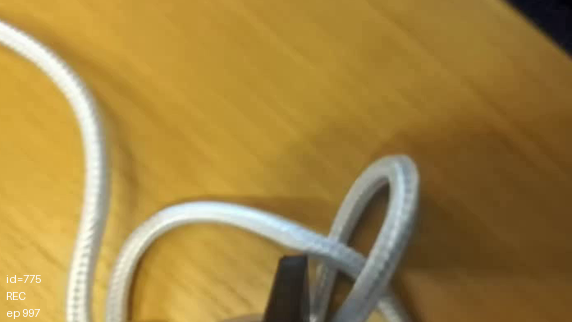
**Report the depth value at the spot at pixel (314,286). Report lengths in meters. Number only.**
0.169

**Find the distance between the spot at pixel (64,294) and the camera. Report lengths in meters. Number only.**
0.195

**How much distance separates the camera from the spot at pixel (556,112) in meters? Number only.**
0.148

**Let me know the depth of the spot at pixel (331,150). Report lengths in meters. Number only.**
0.166

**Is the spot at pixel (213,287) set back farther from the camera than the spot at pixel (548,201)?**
yes

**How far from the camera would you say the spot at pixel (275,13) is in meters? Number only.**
0.167

